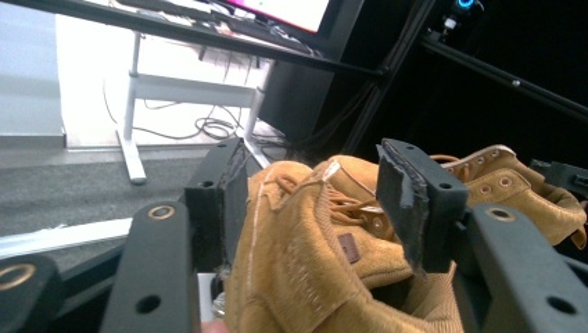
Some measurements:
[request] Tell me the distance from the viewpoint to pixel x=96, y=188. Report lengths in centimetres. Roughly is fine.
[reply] 129 centimetres
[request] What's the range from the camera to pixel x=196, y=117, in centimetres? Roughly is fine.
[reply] 211 centimetres
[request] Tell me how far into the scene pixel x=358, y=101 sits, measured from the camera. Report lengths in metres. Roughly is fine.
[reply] 1.72 metres
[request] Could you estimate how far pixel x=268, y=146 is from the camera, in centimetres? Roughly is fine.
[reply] 216 centimetres
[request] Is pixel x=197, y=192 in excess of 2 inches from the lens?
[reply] yep
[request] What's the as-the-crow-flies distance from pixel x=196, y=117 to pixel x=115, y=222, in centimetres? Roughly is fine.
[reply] 109 centimetres
